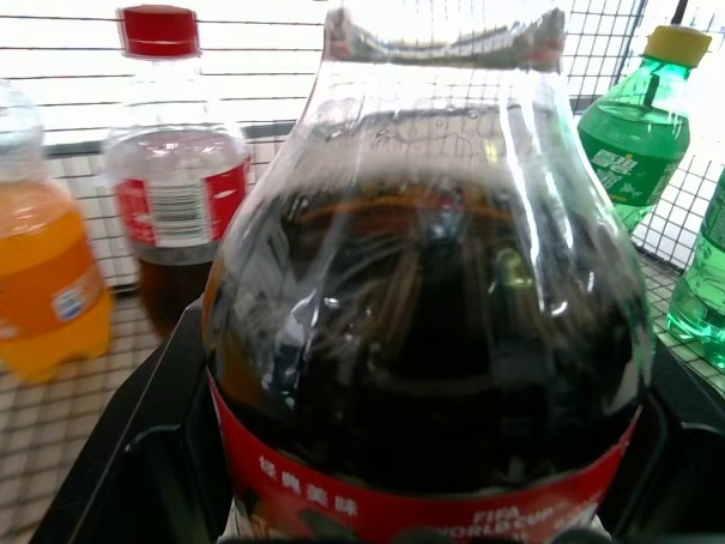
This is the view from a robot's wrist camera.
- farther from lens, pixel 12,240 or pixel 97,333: pixel 97,333
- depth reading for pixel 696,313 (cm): 29.5
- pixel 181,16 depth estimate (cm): 19.6
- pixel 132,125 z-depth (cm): 20.7
